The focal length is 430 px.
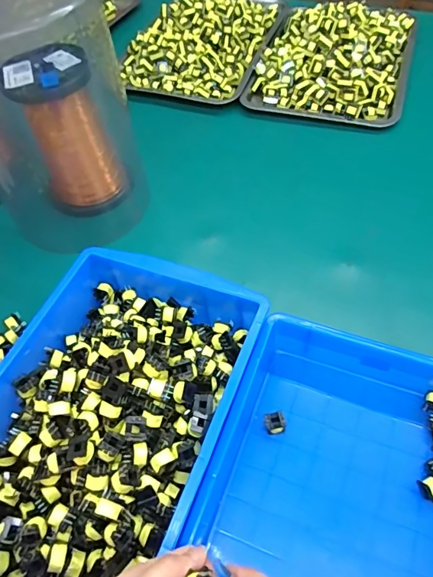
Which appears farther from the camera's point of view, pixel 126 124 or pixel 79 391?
pixel 126 124

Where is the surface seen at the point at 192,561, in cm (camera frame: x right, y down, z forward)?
(-1.5, 17.7, 27.9)

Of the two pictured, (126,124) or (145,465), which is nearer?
(145,465)

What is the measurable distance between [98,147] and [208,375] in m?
0.386

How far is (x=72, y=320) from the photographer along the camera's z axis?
0.509m

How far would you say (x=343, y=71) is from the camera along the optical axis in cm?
72.4

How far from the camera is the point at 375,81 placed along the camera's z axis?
71.4cm

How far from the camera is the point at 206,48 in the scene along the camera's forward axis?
2.669ft

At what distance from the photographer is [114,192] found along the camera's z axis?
676mm

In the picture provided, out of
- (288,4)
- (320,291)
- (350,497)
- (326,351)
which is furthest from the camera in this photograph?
(288,4)

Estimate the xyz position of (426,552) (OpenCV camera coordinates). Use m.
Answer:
(0.186, 0.234, 0.381)

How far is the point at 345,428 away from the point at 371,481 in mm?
55

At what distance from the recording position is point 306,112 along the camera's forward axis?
0.744 m

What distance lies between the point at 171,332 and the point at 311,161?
1.210ft

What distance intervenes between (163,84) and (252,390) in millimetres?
611

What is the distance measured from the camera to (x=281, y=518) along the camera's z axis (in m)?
0.409

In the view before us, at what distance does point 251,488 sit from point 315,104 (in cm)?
61.4

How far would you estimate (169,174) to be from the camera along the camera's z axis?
65.9 cm

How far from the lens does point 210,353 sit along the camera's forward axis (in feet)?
1.497

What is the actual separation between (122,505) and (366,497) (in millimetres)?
226

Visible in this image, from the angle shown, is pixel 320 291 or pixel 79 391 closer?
pixel 79 391

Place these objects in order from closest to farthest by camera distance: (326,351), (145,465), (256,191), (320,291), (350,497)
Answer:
1. (145,465)
2. (350,497)
3. (326,351)
4. (320,291)
5. (256,191)

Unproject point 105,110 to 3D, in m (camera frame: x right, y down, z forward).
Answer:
(-0.149, -0.239, 0.578)
